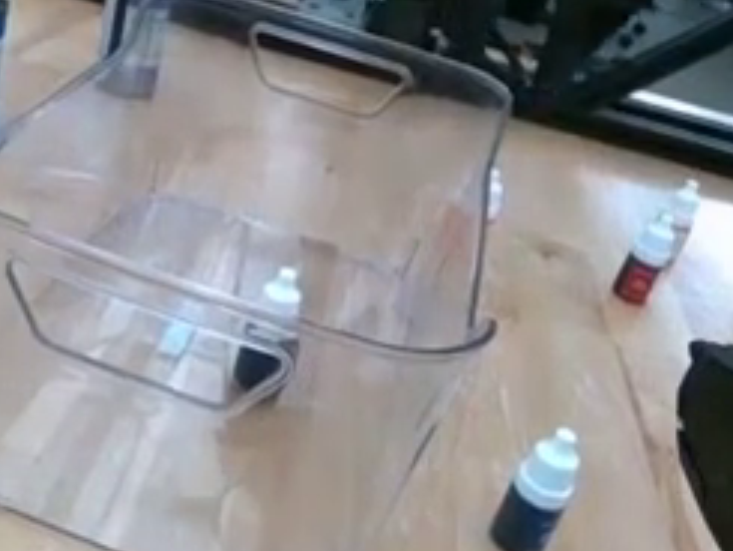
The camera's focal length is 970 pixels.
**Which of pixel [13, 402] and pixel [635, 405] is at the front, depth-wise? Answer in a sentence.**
Pixel [13, 402] is closer.

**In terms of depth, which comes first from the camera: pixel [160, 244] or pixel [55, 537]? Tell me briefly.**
Pixel [55, 537], by the look of it.

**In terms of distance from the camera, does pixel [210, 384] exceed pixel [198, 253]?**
No.

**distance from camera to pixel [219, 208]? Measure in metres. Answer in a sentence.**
It's roughly 0.471 metres from the lens.

